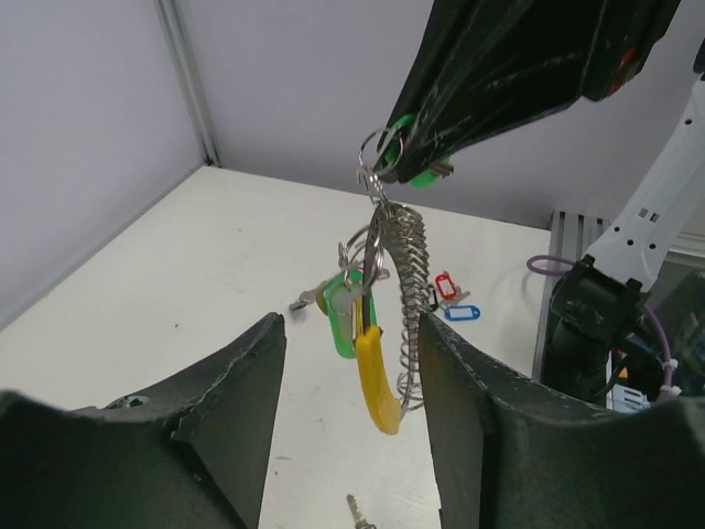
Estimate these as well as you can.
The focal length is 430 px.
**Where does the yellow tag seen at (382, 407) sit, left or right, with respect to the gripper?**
To bring the tool in line with the yellow tag seen at (382, 407), nudge it right.

